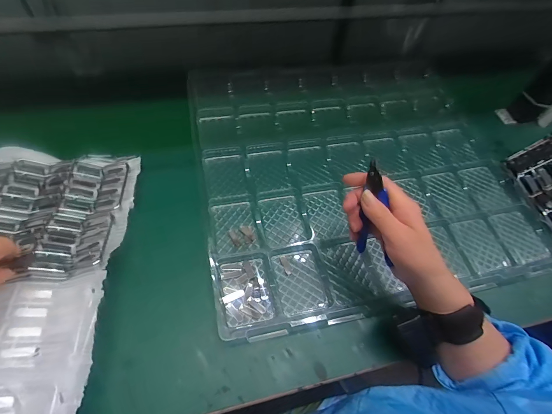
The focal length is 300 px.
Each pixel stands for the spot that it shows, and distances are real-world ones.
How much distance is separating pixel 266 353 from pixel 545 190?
46.6cm

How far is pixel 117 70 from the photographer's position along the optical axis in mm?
1406

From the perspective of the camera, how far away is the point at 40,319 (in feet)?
1.060

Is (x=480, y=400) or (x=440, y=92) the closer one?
(x=480, y=400)

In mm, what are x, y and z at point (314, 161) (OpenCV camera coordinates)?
(65, -77, 513)

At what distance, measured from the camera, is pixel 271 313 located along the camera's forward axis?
37.5 centimetres

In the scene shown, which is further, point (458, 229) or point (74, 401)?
point (458, 229)

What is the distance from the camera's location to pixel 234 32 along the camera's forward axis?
1.531 metres

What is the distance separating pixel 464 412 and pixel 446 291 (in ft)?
0.350

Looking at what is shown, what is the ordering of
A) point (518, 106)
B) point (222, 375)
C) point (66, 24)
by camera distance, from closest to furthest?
point (222, 375) → point (518, 106) → point (66, 24)

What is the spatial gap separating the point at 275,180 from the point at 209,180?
0.105 metres

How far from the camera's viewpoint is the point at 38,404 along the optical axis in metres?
0.271

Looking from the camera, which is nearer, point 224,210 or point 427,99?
point 224,210

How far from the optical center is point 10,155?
1.420 ft

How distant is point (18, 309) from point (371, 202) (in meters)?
0.397

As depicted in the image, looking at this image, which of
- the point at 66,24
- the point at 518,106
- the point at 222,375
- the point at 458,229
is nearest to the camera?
the point at 222,375

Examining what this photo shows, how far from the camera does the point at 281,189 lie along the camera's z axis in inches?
18.96

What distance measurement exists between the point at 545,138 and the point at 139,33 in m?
1.525

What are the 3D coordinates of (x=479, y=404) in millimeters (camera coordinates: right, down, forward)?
(176, 171, 252)

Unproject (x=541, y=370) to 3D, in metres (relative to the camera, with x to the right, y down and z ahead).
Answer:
(0.271, 0.168, 0.298)

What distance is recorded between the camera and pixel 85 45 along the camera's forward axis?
125.4 centimetres

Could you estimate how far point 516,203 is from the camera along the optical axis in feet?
1.474

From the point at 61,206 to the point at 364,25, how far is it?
4.209ft
